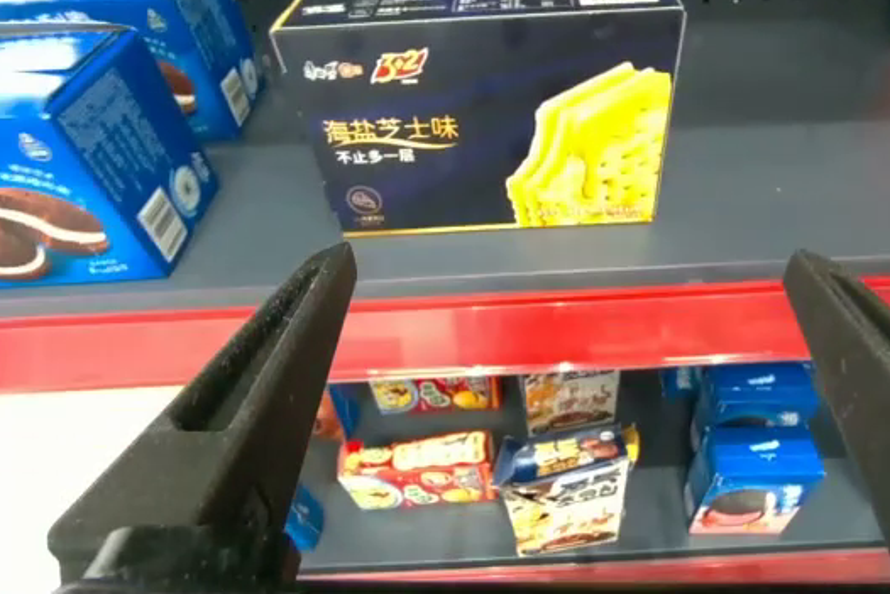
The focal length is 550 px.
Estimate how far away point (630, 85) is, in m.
0.23
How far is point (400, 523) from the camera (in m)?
0.57
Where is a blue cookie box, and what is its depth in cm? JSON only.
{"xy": [92, 139], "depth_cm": 22.3}
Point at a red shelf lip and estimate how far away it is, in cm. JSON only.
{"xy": [513, 332], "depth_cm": 25.8}
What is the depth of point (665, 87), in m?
0.23
